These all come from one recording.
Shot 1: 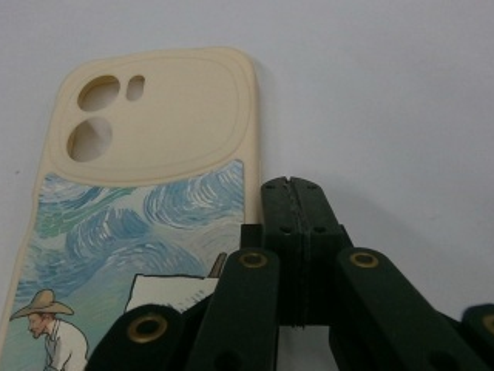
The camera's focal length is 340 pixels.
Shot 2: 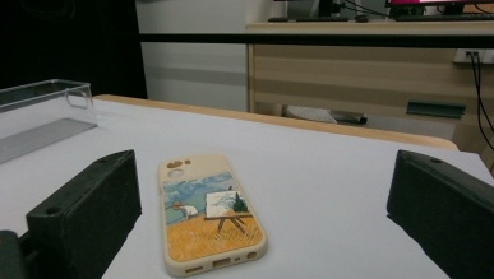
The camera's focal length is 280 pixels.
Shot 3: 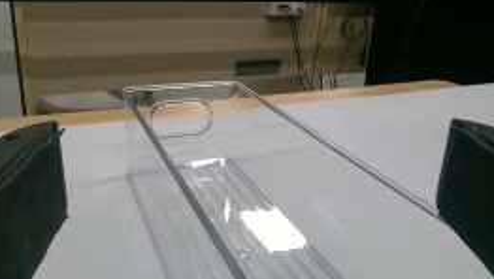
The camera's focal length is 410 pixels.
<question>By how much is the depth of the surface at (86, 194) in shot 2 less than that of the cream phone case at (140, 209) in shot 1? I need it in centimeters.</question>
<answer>3.4 cm</answer>
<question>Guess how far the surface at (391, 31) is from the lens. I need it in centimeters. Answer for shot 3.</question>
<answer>155.9 cm</answer>
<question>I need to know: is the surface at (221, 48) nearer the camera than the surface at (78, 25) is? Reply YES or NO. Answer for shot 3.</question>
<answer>NO</answer>
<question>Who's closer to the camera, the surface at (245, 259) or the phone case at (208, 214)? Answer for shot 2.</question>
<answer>The surface at (245, 259)</answer>
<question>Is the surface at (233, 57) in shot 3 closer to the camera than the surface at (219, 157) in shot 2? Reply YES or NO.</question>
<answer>NO</answer>
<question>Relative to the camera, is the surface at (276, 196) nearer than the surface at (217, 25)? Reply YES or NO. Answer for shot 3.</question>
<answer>YES</answer>
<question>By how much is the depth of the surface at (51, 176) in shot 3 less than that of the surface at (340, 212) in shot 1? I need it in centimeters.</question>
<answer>3.3 cm</answer>
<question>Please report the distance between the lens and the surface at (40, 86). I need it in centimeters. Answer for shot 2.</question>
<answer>45.5 cm</answer>
